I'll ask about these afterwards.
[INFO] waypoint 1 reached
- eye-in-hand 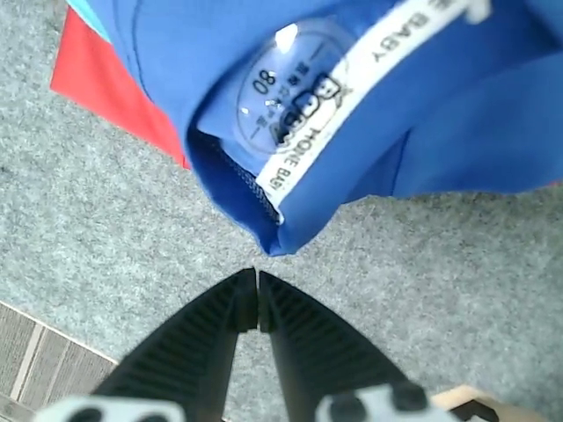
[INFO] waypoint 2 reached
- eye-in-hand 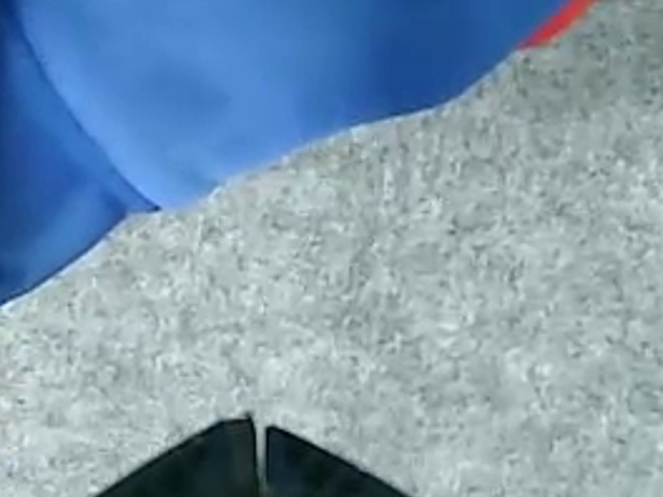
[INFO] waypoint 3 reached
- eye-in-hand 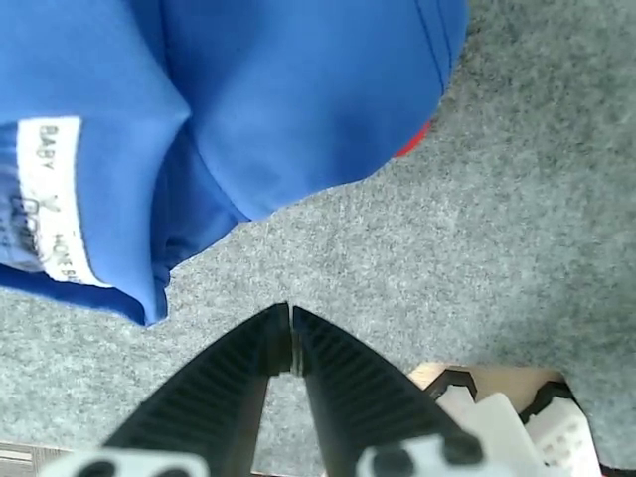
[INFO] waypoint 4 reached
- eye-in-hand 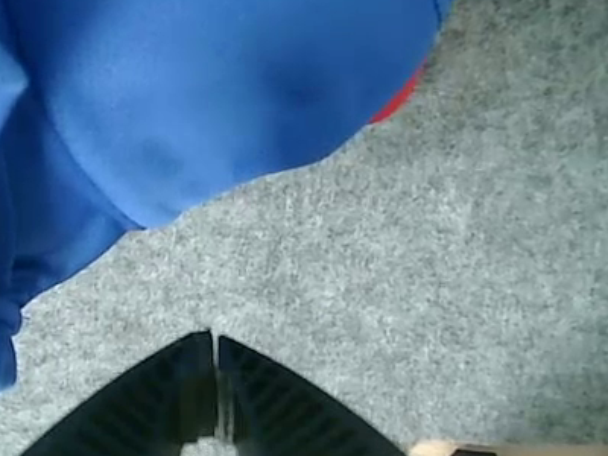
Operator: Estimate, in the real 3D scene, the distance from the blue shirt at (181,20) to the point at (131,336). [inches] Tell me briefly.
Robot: Somewhere around 4.8 inches.
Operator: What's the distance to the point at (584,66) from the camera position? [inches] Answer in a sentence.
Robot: The point at (584,66) sits about 7.6 inches away.
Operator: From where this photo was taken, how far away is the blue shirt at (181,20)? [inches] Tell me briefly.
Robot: 4.7 inches, roughly.
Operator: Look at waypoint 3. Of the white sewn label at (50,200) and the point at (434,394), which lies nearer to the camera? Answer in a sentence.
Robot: It looks like the white sewn label at (50,200) is nearer.
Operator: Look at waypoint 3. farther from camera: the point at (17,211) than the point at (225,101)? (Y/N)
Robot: N
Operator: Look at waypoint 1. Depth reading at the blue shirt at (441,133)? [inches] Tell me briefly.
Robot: 5.1 inches from the camera.
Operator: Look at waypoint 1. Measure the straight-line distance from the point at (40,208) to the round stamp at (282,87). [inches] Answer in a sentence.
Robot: The distance is about 7.4 inches.
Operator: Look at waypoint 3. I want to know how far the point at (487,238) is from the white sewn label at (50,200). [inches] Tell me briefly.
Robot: Roughly 6.9 inches.
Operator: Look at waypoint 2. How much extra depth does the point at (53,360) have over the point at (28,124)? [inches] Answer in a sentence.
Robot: The point at (53,360) is 3.1 inches farther back.
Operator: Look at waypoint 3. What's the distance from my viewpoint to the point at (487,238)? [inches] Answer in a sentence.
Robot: I'd estimate 8.2 inches.
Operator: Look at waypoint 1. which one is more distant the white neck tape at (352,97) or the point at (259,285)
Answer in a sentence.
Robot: The point at (259,285) is deeper.
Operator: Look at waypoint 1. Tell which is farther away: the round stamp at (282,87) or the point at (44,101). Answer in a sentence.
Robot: The point at (44,101) lies farther out.
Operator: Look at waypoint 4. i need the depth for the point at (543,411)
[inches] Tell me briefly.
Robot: Around 8.8 inches.
